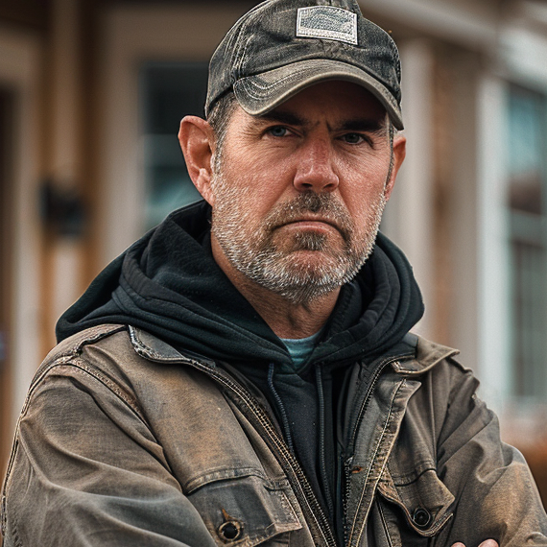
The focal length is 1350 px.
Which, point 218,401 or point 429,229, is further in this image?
point 429,229

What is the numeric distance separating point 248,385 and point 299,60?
20.3 inches

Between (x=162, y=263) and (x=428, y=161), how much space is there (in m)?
6.61

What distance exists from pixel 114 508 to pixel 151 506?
0.05 meters

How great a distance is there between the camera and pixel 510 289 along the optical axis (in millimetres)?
9889

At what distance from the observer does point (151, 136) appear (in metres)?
8.27

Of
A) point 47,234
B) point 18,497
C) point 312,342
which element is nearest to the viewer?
point 18,497

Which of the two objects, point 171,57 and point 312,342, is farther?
point 171,57

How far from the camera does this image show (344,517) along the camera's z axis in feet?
6.95

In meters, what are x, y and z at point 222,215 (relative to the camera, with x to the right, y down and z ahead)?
(-0.08, -0.10, 2.23)

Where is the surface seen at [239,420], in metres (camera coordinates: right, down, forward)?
(-0.05, 0.23, 2.12)

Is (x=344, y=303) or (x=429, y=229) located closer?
(x=344, y=303)

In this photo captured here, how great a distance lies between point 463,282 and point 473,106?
1.16 meters

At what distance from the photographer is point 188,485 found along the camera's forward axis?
2011mm

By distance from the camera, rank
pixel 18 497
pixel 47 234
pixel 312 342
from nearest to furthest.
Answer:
pixel 18 497 < pixel 312 342 < pixel 47 234

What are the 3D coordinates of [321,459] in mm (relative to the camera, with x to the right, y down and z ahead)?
(78, 298, 2156)

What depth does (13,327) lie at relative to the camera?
781 centimetres

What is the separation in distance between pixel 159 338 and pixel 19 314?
582cm

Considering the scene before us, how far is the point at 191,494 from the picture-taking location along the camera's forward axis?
201 centimetres

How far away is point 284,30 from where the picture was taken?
2157 mm

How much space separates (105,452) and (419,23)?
6461mm

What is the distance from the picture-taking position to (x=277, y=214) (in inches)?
84.9

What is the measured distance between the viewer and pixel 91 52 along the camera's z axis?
829 centimetres
